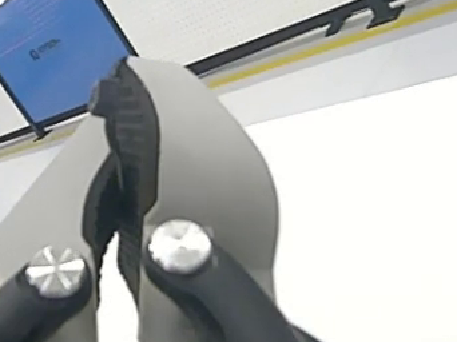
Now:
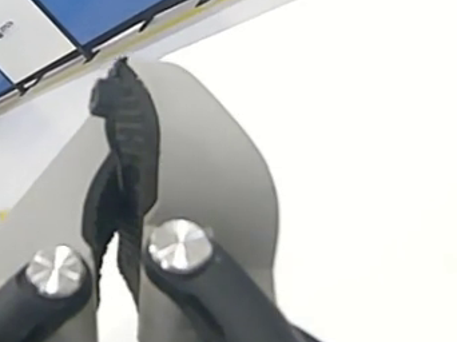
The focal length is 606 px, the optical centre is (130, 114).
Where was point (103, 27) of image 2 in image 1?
[58, 108]
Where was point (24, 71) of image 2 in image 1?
out of view
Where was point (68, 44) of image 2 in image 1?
[22, 120]
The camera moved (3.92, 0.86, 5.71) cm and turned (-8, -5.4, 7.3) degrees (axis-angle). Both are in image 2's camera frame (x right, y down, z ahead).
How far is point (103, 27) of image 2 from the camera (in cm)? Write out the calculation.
Same point in image 1: (58, 108)
Lens distortion: small
Corrected for the turn = (58, 108) rotated by (8, 5.4, -7.3) degrees = (109, 29)
Shift in x = 109 − 103 = 6 px, too small to triangulate
Depth ≈ 372.3 cm
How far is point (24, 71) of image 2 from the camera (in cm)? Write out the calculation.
Same point in image 1: out of view, so can't triangulate
Depth ≈ 449.7 cm
